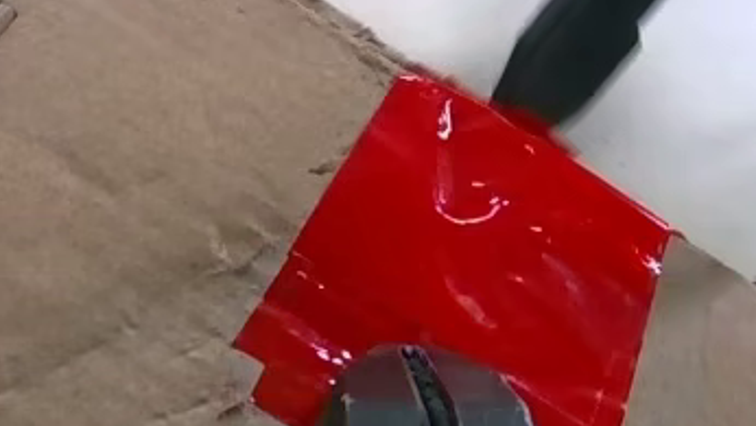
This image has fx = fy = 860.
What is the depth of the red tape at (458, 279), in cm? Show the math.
Real size ~ 5.1 cm
Edges: (298, 239), (646, 326)
Size in the image = sqrt((646 - 298)**2 + (326 - 239)**2) = 359 px
Distance = focal length * real size / size in the image = 860 * 5.1 / 359 = 12.2 cm
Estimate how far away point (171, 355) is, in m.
0.10
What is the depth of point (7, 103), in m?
0.11
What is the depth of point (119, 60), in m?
0.11
